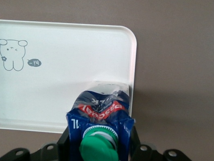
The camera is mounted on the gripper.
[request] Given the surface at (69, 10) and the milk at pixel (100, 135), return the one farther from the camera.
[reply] The surface at (69, 10) lies farther out.
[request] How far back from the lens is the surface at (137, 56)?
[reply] Estimated at 30.8 cm.
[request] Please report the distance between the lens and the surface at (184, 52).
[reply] I'd say 30.1 cm.
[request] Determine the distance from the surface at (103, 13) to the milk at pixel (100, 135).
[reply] Around 24.4 cm.
